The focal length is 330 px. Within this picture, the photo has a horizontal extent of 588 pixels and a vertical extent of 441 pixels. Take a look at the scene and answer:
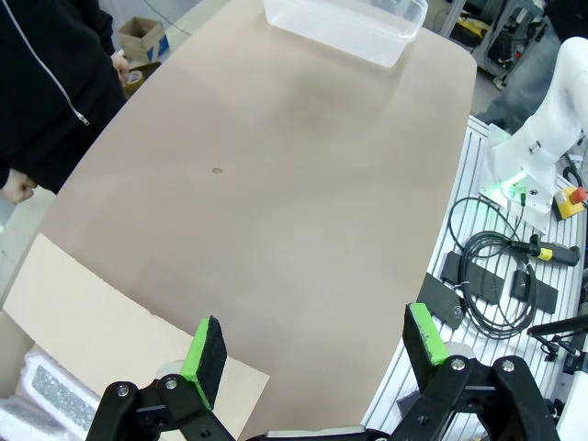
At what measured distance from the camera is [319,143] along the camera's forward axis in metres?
0.480

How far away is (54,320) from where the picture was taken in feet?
0.958

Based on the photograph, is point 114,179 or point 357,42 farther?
point 357,42

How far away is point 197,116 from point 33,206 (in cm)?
129.5

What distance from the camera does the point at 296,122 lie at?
488mm

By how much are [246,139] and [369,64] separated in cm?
28.5

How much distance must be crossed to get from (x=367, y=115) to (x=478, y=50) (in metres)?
1.553

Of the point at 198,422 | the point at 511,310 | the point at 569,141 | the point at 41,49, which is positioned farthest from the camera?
the point at 511,310

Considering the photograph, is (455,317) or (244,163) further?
(455,317)

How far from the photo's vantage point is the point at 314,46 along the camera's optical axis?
0.551 m

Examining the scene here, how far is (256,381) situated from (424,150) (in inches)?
16.75

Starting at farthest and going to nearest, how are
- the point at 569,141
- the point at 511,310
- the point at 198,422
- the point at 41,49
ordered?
1. the point at 511,310
2. the point at 569,141
3. the point at 41,49
4. the point at 198,422

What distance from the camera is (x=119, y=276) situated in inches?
15.09

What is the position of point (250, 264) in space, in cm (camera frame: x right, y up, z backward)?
(-6.1, -3.7, -41.0)

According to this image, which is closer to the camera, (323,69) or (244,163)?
(244,163)

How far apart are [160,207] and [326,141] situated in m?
0.259

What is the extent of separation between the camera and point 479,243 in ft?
1.926

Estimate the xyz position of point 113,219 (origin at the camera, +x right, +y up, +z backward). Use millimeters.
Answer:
(-255, 21, -406)

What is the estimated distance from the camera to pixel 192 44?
0.522 m

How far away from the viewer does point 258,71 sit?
0.514 metres

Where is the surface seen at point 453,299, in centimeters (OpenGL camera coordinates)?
(27.6, -11.7, -54.3)

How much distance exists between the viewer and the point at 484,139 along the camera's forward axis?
0.677 meters

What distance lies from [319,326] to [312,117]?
31.2 centimetres
